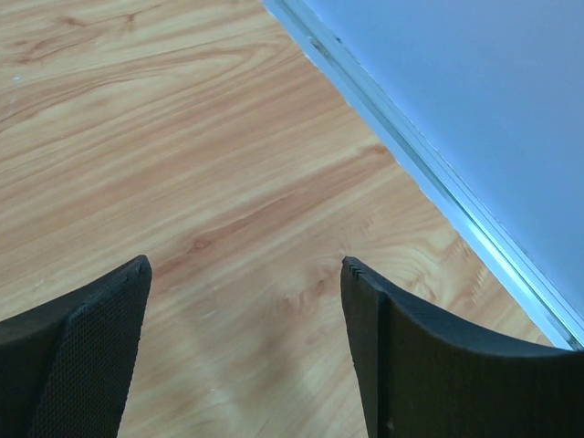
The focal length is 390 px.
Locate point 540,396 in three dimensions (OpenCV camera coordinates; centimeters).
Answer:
(3.1, 2.2, 5.1)

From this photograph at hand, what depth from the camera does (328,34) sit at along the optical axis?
1.163ft

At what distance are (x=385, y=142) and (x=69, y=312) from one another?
26.0 centimetres

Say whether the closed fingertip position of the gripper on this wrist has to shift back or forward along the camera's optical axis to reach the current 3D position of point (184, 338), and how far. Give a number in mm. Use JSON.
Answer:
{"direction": "forward", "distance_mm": 43}

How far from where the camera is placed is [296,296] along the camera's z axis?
21.6cm

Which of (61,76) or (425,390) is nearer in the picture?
(425,390)

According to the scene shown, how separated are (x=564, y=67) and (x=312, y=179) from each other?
0.552 feet

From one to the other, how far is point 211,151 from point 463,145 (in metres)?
0.208

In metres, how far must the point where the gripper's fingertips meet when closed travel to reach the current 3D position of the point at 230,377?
0.073

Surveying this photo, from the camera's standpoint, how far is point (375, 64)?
351 mm

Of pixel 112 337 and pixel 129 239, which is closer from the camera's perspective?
pixel 112 337

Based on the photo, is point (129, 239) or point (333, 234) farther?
point (333, 234)

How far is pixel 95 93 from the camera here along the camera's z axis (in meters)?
0.236

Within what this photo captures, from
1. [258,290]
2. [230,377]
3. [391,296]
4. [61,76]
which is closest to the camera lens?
[391,296]

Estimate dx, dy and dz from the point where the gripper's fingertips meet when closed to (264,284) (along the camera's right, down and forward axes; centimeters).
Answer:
(0.2, 1.7, 6.5)

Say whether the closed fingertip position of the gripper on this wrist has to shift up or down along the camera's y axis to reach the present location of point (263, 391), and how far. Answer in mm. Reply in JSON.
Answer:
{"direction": "down", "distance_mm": 65}

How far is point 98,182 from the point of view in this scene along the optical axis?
21.2cm

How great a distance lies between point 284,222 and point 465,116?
0.182m

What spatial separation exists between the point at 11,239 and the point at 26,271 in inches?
0.77

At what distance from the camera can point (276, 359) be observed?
0.199 metres

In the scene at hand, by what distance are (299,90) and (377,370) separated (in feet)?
0.717

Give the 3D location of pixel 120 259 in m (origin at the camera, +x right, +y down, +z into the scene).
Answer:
(-0.090, 0.021, 0.199)

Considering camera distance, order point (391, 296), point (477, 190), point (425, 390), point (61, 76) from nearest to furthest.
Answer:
1. point (425, 390)
2. point (391, 296)
3. point (61, 76)
4. point (477, 190)

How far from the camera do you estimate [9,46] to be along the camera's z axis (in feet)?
0.765

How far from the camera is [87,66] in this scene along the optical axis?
24.2 cm

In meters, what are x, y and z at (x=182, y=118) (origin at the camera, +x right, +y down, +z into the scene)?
(-0.070, -0.064, 0.245)

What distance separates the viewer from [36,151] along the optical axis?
210mm
